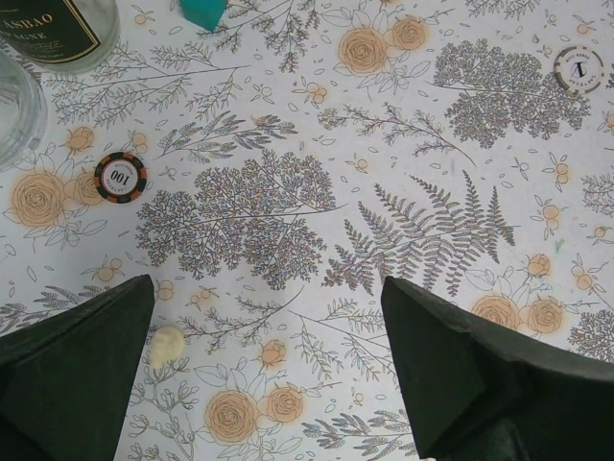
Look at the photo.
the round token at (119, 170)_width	39mm
